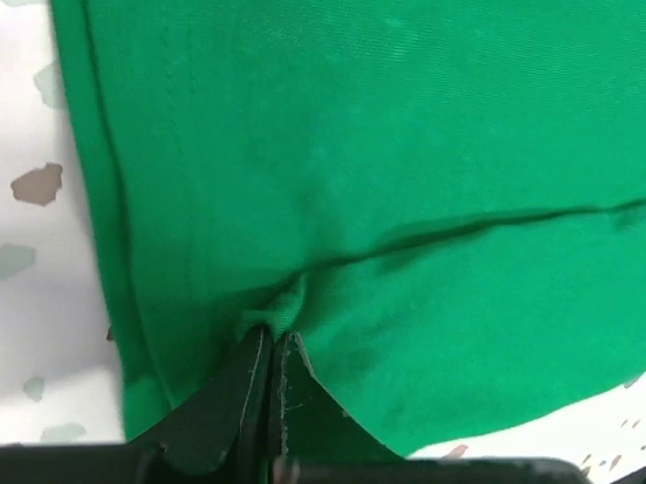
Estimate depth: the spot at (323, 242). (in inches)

6.0 inches

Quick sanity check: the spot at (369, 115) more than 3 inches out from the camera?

Yes

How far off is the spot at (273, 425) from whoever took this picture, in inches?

3.3 inches

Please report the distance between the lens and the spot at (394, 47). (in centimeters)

13.6 centimeters

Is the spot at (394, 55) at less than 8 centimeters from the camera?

No

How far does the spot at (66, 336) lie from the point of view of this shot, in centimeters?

13.0 centimeters

